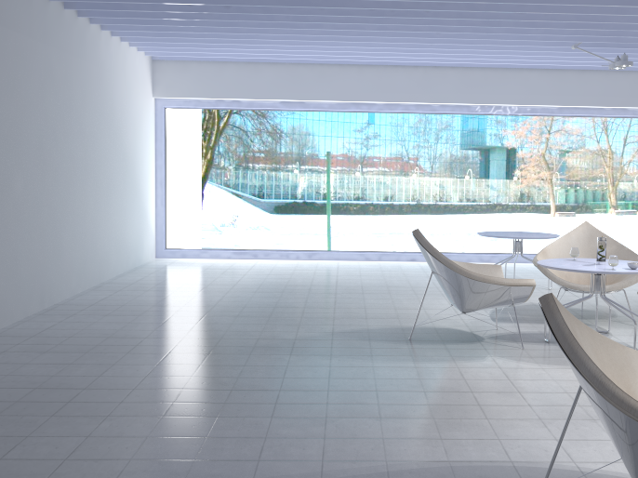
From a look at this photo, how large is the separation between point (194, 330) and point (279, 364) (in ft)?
3.91

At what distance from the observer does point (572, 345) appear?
243 centimetres

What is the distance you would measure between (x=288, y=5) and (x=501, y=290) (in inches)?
119

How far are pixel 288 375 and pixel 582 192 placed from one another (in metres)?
8.54

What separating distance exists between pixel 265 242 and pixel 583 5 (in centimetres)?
682

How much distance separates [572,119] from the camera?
11.9 meters

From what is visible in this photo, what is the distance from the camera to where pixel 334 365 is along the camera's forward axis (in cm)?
486

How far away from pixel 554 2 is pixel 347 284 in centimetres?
345

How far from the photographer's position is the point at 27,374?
463 centimetres

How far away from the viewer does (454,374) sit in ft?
15.2

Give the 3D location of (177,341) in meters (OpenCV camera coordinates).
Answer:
(-0.93, 0.68, 5.50)

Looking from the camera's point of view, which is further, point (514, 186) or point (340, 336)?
point (514, 186)

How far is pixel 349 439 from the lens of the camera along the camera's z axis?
11.5 ft

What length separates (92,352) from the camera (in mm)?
5163

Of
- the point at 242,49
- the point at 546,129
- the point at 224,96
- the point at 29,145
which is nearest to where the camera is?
the point at 29,145

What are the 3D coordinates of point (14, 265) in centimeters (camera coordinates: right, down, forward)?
(-220, 19, 613)

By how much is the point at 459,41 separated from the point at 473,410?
533 cm

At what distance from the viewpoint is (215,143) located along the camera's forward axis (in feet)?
39.7

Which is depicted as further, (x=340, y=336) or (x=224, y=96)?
(x=224, y=96)

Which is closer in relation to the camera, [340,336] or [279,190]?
[340,336]

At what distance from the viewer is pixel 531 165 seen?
1197cm

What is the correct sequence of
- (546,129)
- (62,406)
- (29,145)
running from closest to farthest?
(62,406) < (29,145) < (546,129)

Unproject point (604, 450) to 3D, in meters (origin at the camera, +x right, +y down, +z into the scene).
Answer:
(1.19, 0.88, 3.35)
